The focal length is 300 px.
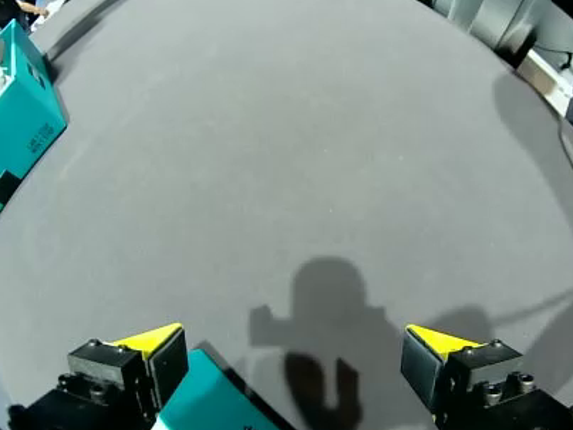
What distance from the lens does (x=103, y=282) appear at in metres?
0.297

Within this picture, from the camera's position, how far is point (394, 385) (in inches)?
9.68

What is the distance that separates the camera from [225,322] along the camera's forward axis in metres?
0.278

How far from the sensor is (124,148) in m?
0.350

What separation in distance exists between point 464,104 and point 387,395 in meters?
0.371

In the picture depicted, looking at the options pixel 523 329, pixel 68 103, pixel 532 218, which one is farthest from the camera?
pixel 68 103

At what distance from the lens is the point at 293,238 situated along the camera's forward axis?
29.9 centimetres

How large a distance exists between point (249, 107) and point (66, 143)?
0.983 ft

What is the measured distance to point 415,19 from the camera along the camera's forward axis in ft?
1.310

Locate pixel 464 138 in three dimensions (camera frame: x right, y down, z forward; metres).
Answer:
(0.221, -0.098, 0.323)

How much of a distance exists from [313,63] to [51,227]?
16.74 inches

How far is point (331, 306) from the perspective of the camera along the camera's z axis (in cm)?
27.6

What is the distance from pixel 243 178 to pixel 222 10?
34.1 cm

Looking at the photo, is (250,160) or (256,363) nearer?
(256,363)

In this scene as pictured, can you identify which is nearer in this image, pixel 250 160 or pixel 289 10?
pixel 250 160

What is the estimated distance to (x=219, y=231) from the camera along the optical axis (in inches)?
12.08

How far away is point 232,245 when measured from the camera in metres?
0.301

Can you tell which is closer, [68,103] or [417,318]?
[417,318]

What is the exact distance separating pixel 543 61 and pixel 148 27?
1.184 metres

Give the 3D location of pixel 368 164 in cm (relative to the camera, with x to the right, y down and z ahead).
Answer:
(9.0, -5.6, 31.9)

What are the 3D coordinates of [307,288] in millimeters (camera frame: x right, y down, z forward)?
(20, 70, 283)

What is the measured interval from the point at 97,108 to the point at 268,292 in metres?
0.380

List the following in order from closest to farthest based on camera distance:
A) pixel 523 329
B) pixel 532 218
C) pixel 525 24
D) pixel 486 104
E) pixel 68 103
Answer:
pixel 523 329
pixel 532 218
pixel 486 104
pixel 68 103
pixel 525 24
